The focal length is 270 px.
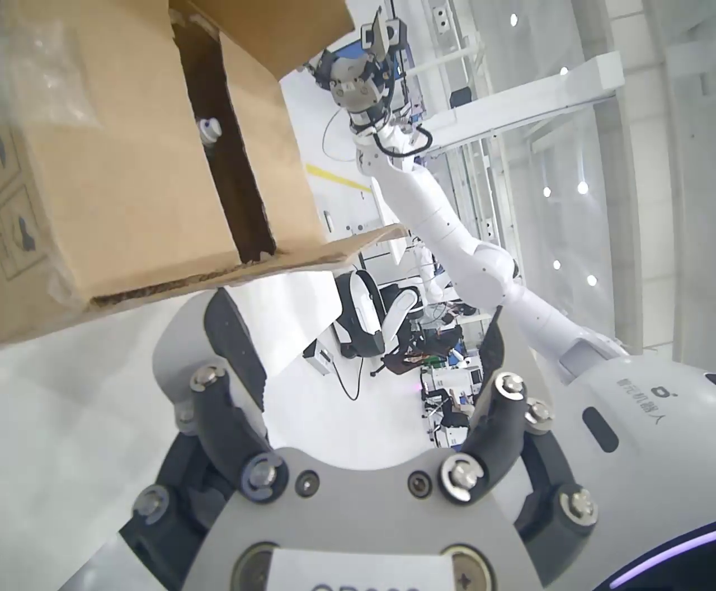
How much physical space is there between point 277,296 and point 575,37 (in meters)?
8.86

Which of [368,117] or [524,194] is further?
[524,194]

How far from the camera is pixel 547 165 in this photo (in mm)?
7140

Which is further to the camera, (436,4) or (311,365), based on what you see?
(436,4)

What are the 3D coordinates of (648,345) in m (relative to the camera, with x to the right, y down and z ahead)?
(5.534, 0.980, 4.822)

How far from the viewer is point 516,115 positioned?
20.796 ft

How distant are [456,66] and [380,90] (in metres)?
8.49

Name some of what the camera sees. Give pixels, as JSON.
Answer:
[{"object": "bottle", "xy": [208, 131]}]

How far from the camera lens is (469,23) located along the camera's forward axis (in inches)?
234.84

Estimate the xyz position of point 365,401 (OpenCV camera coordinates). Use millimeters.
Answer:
(13, 999, 2510)

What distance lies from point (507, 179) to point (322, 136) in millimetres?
6191

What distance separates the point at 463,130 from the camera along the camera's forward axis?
6.75 meters

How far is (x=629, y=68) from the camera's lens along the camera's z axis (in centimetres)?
489.2

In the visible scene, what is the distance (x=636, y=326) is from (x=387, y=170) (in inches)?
272.16

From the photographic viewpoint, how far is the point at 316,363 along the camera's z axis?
1.76 metres

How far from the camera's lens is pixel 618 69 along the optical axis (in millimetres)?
4838

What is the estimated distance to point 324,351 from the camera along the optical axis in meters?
1.83

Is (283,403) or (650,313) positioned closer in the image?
(283,403)
